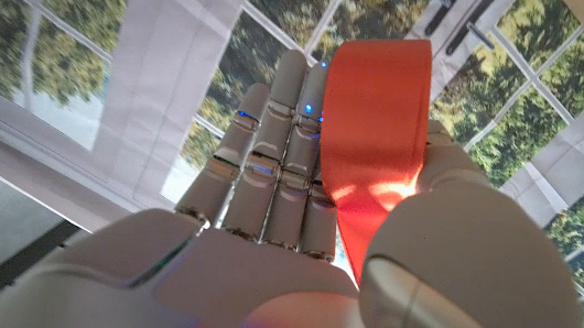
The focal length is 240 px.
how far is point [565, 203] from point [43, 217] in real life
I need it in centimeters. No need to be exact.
175 centimeters
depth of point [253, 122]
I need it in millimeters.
123 millimeters
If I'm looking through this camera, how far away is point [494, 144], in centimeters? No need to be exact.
43 centimeters
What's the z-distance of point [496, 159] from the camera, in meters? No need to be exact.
0.44 meters
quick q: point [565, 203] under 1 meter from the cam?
yep
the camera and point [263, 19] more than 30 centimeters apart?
yep
